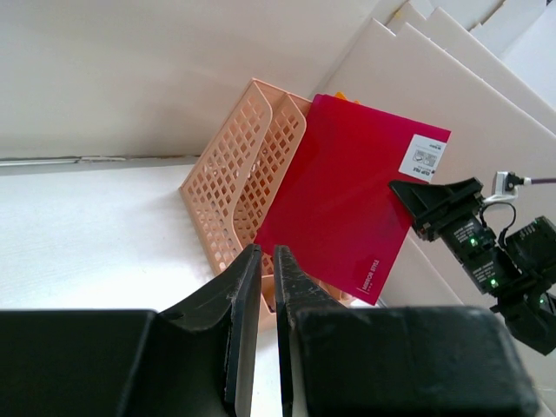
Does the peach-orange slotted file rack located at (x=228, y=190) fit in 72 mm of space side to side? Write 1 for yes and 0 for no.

0

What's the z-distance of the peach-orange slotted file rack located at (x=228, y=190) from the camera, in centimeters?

57.6 cm.

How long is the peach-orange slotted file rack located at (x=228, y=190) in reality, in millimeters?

303 mm.

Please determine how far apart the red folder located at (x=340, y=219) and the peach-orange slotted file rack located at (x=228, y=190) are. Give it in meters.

0.197 m.

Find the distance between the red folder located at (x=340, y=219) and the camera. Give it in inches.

23.0 in.

